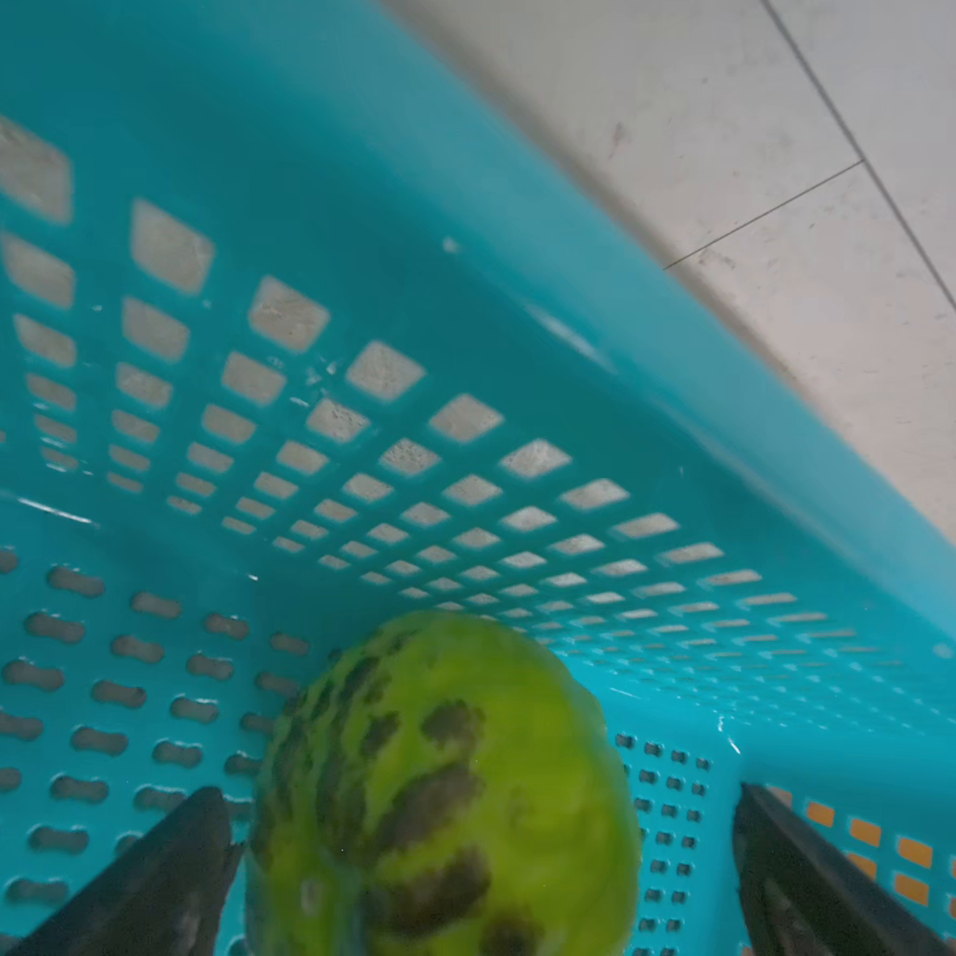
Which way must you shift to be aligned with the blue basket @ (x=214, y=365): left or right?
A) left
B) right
A
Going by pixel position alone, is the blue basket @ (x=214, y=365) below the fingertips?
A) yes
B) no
B
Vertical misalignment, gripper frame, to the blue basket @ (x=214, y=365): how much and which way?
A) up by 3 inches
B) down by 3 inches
A
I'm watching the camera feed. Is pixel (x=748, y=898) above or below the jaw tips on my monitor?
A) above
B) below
B
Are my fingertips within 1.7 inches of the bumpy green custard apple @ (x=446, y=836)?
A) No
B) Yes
B
